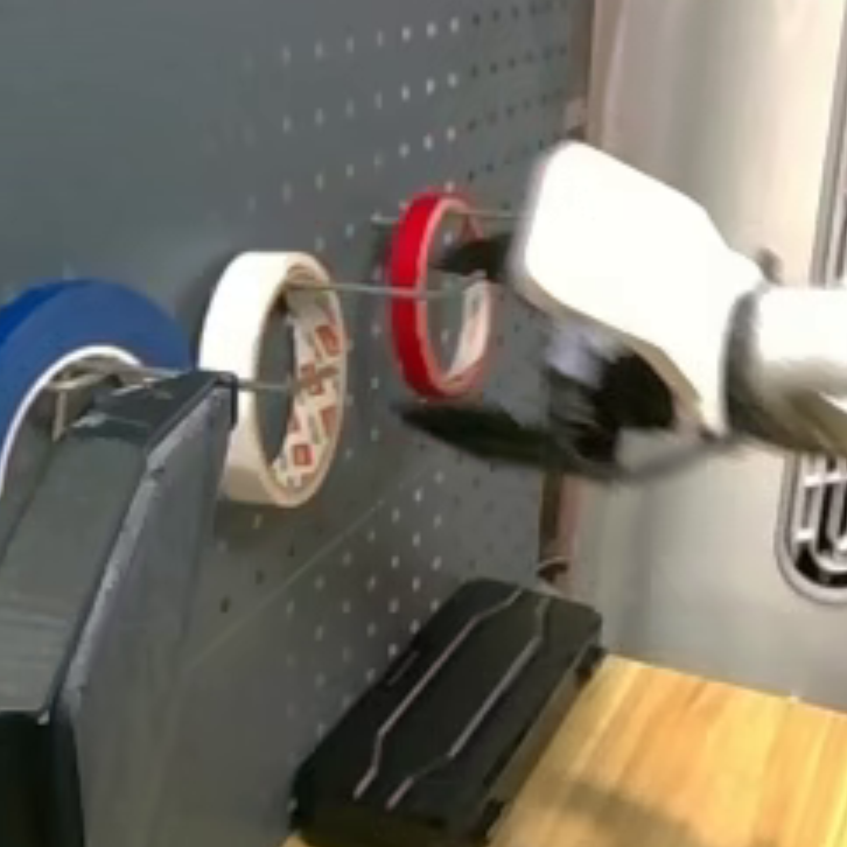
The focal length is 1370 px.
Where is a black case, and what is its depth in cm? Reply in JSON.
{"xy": [411, 782], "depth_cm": 58.1}
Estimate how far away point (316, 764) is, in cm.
57.1
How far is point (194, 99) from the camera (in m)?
0.429
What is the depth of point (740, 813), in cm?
63.1
